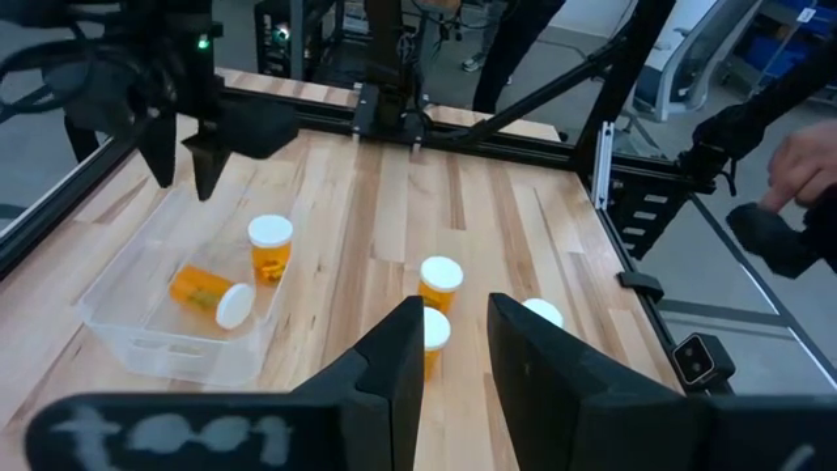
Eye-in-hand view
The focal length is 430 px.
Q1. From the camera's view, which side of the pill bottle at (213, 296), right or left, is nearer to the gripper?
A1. Right

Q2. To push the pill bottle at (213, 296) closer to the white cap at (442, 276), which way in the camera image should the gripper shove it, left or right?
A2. Right

